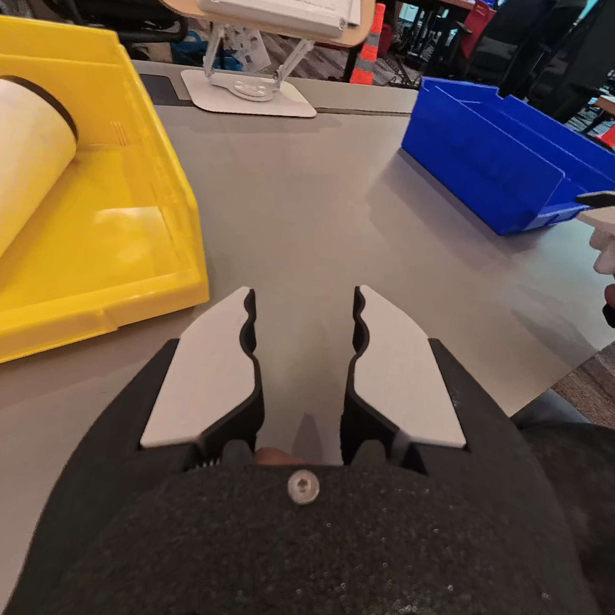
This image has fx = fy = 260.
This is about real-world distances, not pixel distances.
Give an estimate of the distance between the spot at column 303, row 600 and the spot at column 540, row 53.
392.0 cm.
camera to the spot at column 138, row 40 distance pls
121.6 cm.
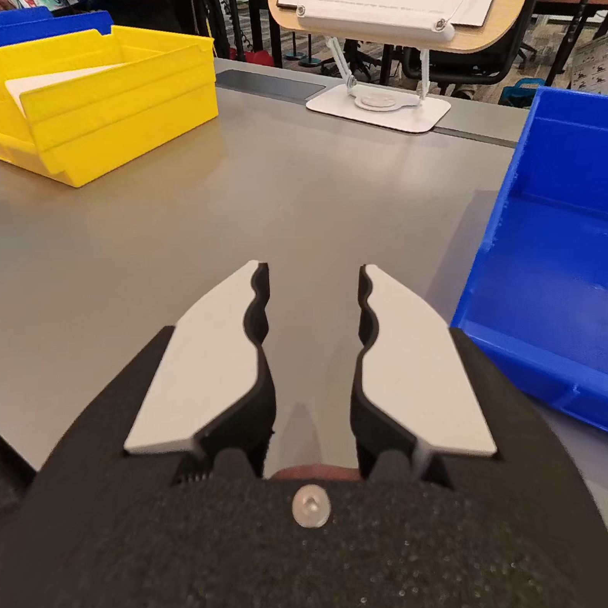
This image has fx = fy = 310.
Give an estimate of the distance between the spot at column 483, row 359 and the spot at column 250, row 203.
31.6 cm.
camera to the spot at column 531, row 155 distance pls
31.7 cm.
